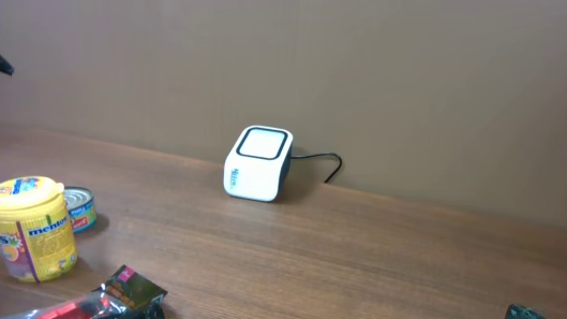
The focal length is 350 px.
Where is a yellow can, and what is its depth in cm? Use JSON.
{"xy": [33, 231], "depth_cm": 31.7}
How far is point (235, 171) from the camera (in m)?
0.540
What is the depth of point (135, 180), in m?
0.569
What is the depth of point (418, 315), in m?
0.367
